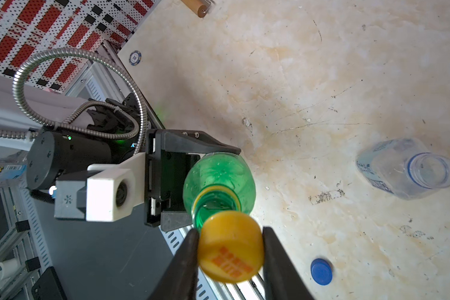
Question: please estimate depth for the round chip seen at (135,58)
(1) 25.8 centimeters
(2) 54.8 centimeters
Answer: (2)

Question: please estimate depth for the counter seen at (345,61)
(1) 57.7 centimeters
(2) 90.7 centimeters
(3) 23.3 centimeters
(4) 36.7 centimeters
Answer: (4)

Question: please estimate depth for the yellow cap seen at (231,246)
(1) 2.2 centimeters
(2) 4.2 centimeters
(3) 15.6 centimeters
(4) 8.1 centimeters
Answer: (4)

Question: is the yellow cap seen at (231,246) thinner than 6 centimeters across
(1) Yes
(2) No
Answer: (1)

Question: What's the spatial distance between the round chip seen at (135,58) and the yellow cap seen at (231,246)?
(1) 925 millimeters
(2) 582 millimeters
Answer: (2)

